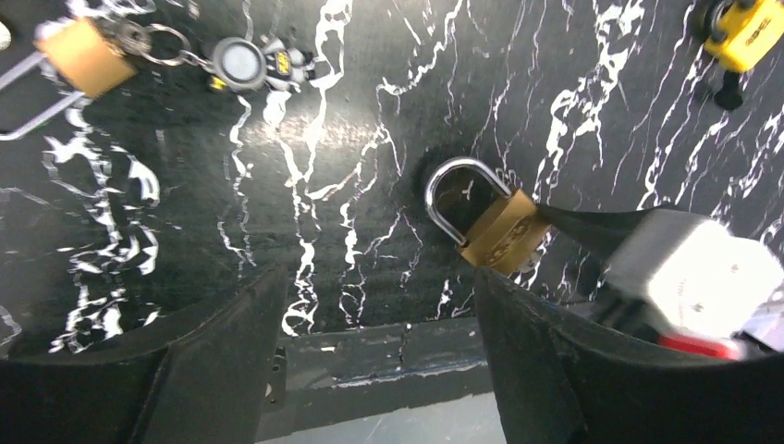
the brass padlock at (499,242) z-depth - 309 millimeters
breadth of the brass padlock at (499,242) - 60 millimeters
